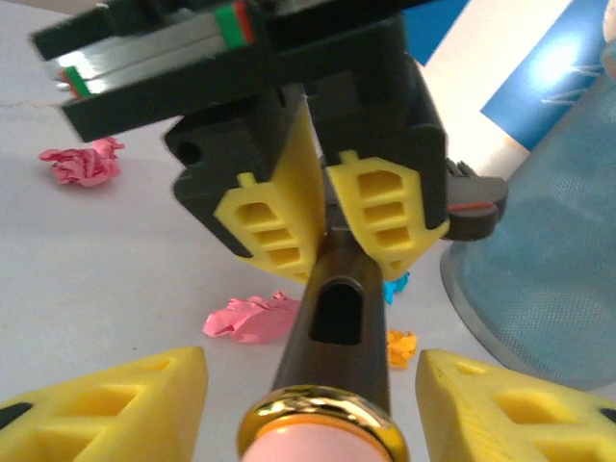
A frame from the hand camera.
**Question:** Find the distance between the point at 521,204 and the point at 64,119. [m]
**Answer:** 0.432 m.

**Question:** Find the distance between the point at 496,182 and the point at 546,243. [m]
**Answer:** 0.194 m.

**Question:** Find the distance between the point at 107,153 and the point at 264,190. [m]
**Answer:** 0.262 m.

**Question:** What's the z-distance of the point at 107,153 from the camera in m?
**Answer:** 0.298 m.

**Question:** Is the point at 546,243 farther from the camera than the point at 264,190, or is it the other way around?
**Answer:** The point at 546,243.

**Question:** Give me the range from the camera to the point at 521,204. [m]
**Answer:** 0.363 m.

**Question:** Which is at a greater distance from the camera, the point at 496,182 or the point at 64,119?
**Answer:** The point at 64,119.

